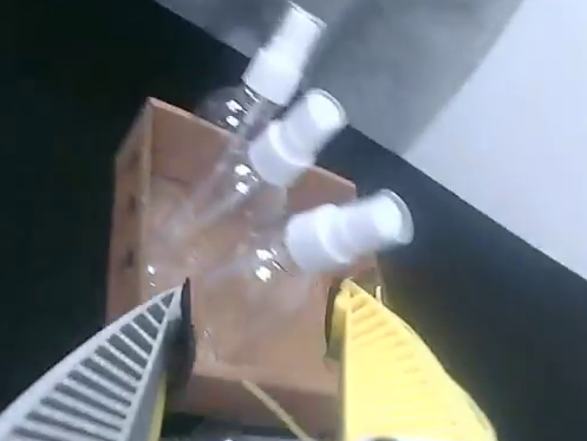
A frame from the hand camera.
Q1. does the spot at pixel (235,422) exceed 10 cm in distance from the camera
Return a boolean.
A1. true

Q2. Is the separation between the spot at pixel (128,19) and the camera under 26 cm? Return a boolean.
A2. false

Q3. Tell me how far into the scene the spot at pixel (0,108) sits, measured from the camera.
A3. roughly 28.4 cm

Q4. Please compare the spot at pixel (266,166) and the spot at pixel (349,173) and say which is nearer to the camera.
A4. the spot at pixel (266,166)

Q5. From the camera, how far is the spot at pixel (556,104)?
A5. roughly 65.8 cm

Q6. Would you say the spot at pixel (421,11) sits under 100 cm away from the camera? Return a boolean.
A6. true

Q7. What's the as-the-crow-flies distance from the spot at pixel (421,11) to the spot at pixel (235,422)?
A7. roughly 40.5 cm

